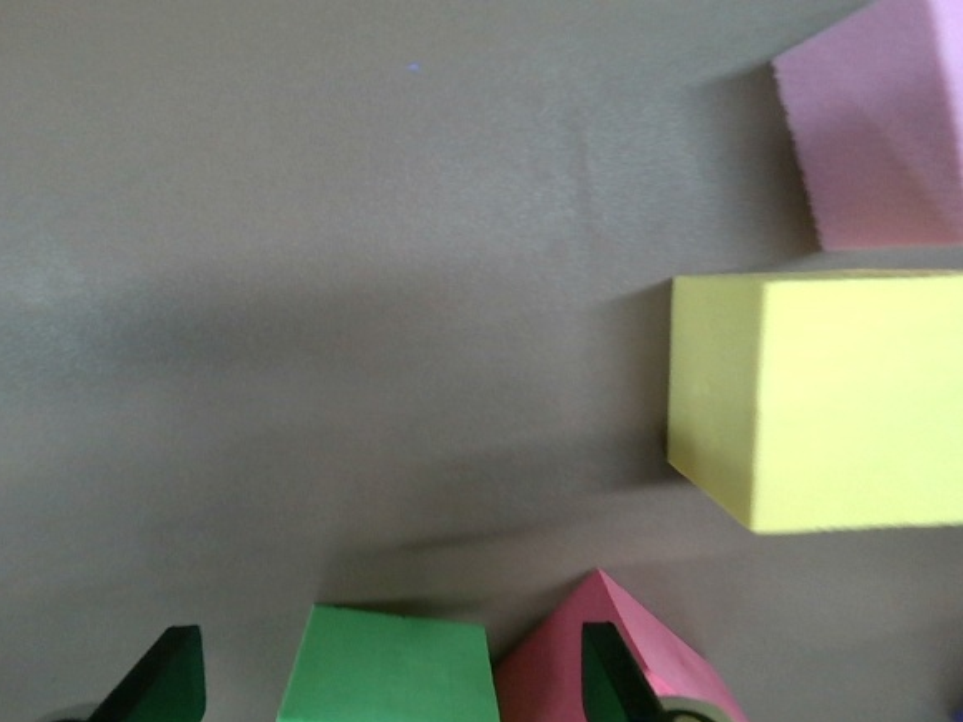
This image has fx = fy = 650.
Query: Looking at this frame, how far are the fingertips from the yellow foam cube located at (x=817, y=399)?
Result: 11.9 cm
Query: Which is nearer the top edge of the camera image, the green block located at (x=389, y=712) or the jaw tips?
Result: the jaw tips
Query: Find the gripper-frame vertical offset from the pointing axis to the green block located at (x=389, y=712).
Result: down: 2.9 cm
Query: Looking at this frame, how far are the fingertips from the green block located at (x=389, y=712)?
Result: 3.1 cm
